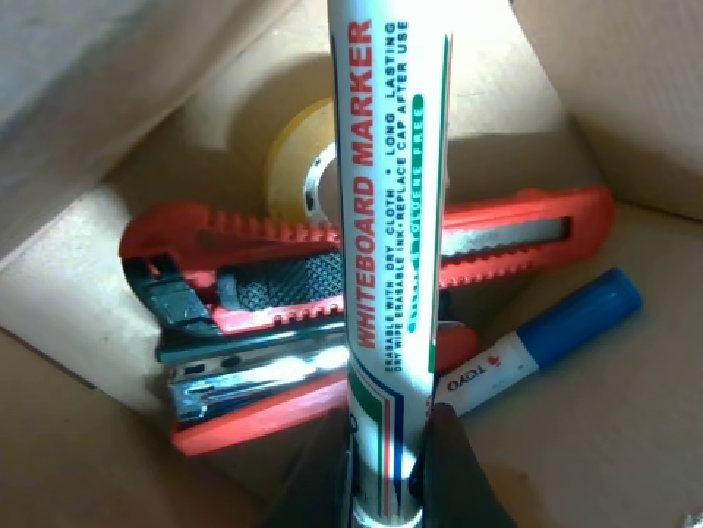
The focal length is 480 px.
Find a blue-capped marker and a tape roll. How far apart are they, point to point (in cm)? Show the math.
Blue-capped marker: at (595, 308), depth ~ 15.0 cm
Tape roll: at (302, 185), depth ~ 13.6 cm
Offset in the image plane ~ 9.8 cm
Depth offset = 15.0 - 13.6 = 1.4 cm
Straight-line distance = sqrt(offset in the image plane**2 + depth offset**2) = sqrt(9.8**2 + 1.4**2) = 9.9 cm
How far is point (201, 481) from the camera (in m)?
0.161
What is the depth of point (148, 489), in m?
0.138
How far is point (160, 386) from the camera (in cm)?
15.8
